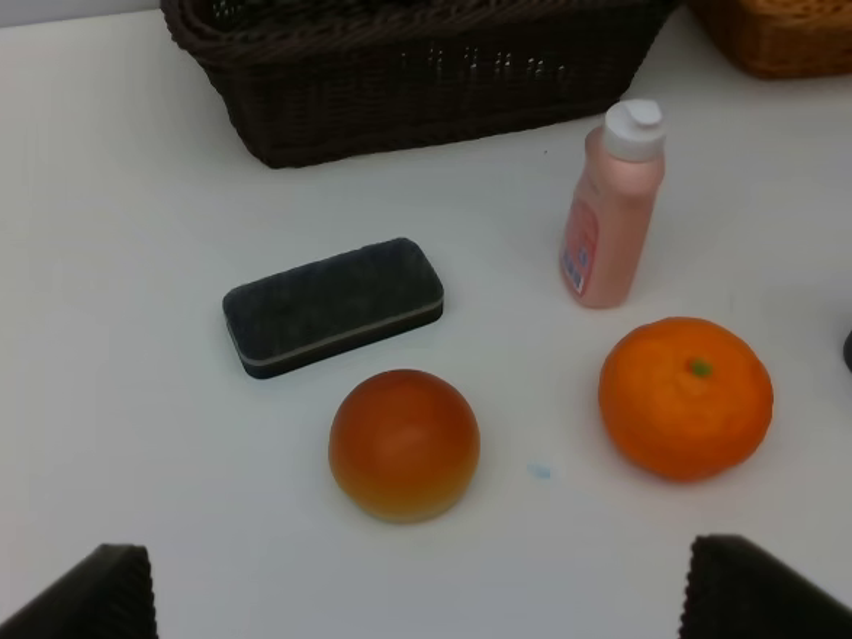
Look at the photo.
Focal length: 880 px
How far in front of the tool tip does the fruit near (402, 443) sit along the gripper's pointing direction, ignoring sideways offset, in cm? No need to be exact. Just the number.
20
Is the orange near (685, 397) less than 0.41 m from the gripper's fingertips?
yes
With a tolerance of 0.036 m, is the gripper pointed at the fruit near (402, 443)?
no
